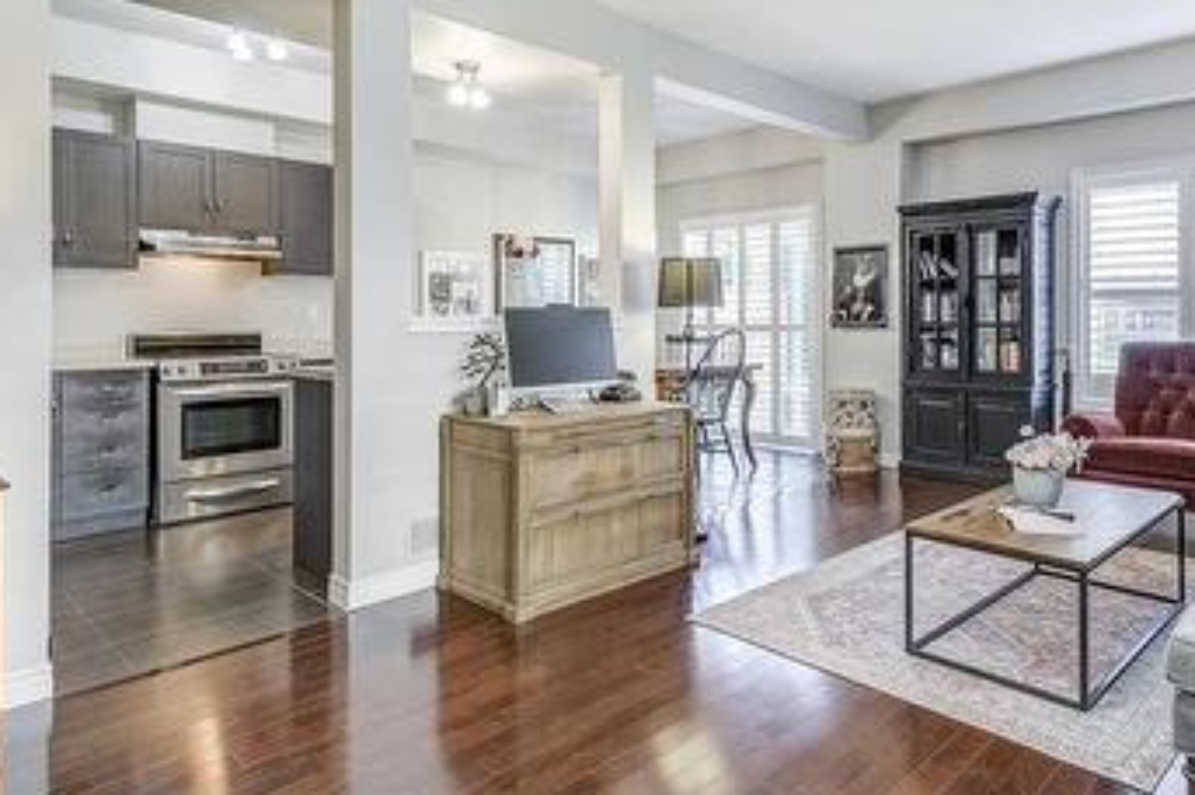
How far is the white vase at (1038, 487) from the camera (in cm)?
315.2
